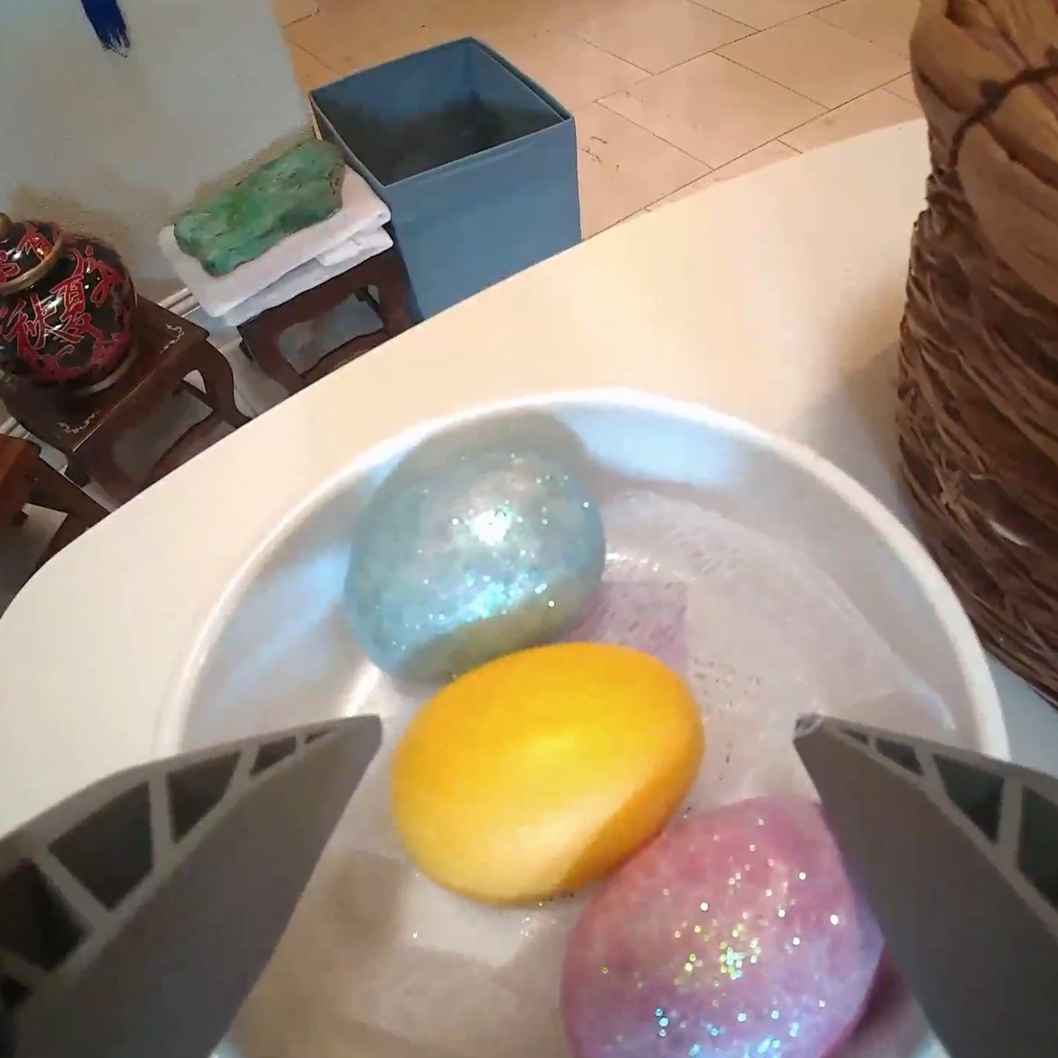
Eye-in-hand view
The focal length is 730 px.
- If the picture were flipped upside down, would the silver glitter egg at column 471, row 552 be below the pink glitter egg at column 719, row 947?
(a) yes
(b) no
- (a)
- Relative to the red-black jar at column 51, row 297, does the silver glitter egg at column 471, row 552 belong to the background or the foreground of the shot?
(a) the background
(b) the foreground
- (b)
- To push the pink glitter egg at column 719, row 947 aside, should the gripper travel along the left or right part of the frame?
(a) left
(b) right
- (b)
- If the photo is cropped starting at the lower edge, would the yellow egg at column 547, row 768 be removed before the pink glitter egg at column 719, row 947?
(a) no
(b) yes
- (a)
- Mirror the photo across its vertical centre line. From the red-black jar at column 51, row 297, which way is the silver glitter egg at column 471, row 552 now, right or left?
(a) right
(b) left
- (b)
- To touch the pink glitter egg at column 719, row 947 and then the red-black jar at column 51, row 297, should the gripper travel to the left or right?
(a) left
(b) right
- (a)
